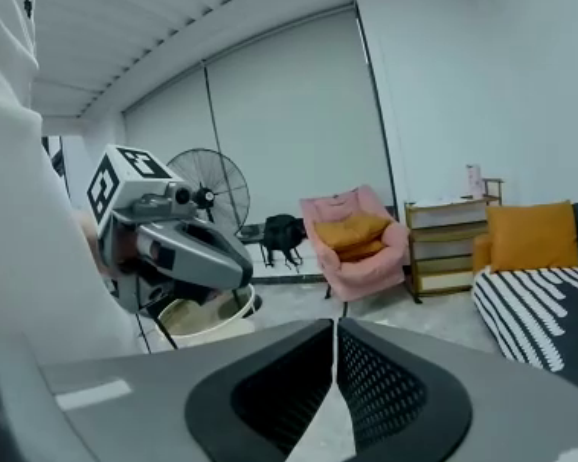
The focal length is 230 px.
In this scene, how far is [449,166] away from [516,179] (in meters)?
0.568

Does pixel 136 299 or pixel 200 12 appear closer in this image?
pixel 136 299

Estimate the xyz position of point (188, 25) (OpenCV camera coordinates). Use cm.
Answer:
(-120.9, -215.1, 192.5)

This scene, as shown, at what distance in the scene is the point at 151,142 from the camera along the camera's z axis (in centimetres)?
284.9

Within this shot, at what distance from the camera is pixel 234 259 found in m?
0.193

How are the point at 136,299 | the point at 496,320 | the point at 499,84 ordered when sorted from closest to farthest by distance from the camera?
1. the point at 136,299
2. the point at 496,320
3. the point at 499,84

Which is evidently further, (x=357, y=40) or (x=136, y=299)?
(x=357, y=40)

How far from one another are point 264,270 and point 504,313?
2.054m

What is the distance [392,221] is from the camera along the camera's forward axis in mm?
1510

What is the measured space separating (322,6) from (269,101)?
1058 mm

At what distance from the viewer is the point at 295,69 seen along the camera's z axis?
191.7 centimetres

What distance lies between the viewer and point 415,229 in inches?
63.74

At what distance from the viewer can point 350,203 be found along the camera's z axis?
6.061 feet

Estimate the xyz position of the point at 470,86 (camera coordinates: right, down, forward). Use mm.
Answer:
(1320, -1089, 1186)

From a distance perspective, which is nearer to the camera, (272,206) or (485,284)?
(485,284)

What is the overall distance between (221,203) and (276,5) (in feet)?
6.167

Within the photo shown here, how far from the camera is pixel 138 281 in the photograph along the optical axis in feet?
0.722

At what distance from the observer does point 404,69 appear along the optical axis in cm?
138.2

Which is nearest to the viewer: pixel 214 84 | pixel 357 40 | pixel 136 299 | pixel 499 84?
pixel 136 299

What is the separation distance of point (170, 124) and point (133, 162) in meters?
3.063

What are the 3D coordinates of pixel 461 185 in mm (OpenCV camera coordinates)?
(1309, -337, 1432)

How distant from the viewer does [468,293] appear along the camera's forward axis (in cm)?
132.2

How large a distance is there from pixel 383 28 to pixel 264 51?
1202 mm
